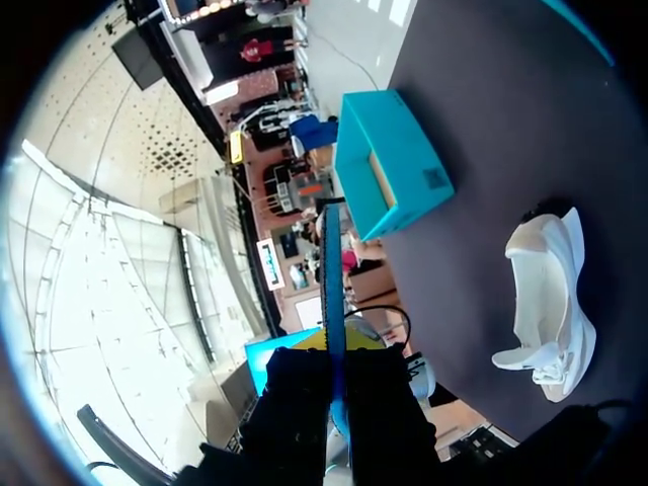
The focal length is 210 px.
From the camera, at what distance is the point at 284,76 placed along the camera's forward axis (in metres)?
4.550

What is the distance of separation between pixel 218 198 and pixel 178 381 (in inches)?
218.73

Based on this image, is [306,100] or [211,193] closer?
[306,100]

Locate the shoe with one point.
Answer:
(547, 294)

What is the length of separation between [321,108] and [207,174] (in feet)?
14.437

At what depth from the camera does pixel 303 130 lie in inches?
120.04

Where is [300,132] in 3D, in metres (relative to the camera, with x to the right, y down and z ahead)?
(-0.613, -1.890, 3.040)

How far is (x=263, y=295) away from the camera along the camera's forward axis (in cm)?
681.2

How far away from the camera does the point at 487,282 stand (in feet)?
1.147

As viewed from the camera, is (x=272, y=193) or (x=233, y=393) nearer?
(x=233, y=393)

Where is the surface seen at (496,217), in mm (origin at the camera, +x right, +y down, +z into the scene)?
(268, -54, 286)

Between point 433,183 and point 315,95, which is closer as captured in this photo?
point 433,183

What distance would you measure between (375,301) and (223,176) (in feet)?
21.195

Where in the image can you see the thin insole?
[334,273]

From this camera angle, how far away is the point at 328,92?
3121 mm

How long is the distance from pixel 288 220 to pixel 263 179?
166.7 cm

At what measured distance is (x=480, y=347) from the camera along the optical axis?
0.399m

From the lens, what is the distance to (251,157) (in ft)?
20.810

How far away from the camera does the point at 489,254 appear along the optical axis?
0.328 meters
